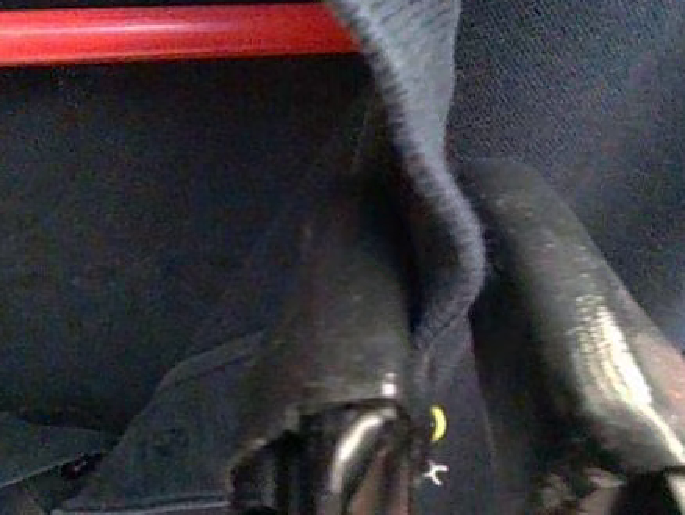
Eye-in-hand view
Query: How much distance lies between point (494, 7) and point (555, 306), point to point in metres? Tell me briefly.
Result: My estimate is 0.048 metres.
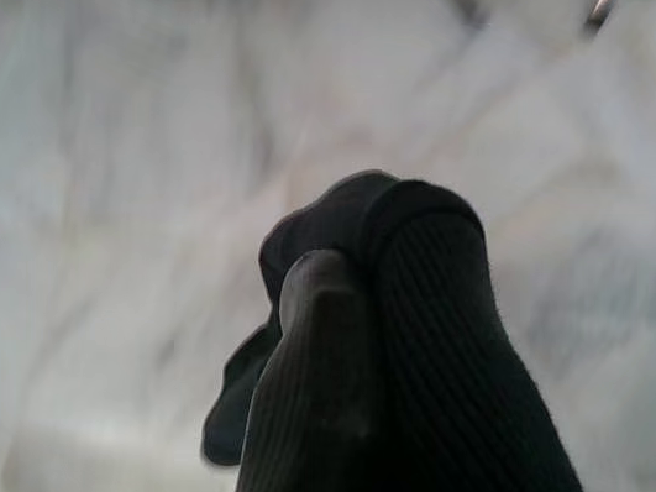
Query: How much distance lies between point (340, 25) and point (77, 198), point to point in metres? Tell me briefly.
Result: My estimate is 0.525 metres.
